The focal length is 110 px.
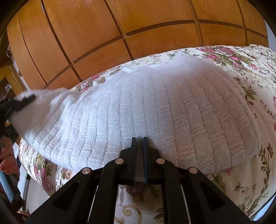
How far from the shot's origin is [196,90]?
0.114 metres

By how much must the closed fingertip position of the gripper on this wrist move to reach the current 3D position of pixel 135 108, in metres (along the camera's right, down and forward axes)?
(-0.004, -0.046, 0.002)

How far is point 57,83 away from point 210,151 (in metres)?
0.959

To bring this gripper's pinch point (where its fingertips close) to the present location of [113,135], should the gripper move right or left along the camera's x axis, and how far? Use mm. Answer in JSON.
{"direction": "left", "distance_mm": 29}

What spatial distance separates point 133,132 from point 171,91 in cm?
6.9

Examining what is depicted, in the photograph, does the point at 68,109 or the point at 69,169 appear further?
the point at 68,109

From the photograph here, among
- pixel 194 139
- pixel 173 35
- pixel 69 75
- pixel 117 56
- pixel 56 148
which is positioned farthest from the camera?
pixel 69 75

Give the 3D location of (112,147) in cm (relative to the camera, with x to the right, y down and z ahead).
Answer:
(-2.9, 3.5, 11.3)

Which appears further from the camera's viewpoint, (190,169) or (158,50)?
(158,50)

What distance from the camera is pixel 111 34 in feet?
1.359

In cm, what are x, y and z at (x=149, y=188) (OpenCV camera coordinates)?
(1.1, 7.0, 8.5)

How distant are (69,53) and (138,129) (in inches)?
27.64

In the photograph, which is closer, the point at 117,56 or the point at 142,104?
the point at 142,104

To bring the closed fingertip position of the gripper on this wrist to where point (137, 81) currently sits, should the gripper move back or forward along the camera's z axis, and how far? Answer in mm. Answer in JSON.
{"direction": "forward", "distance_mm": 40}

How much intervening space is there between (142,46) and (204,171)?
1.832 ft

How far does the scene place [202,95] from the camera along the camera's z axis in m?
0.108

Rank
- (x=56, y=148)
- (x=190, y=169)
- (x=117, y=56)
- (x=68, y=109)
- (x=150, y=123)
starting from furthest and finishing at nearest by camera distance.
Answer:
1. (x=117, y=56)
2. (x=68, y=109)
3. (x=56, y=148)
4. (x=150, y=123)
5. (x=190, y=169)

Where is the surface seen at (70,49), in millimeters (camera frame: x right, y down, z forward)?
(-419, -412, 461)

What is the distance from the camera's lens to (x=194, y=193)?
0.146 ft

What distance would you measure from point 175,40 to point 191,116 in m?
0.504

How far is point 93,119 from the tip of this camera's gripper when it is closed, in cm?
7.2

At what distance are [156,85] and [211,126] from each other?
0.091 metres

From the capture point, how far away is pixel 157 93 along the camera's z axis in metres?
0.133

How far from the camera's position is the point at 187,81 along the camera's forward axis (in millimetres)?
129

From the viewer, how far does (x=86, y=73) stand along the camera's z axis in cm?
59.0

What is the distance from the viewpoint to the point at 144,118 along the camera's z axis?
120 mm

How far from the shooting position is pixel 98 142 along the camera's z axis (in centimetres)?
12.1
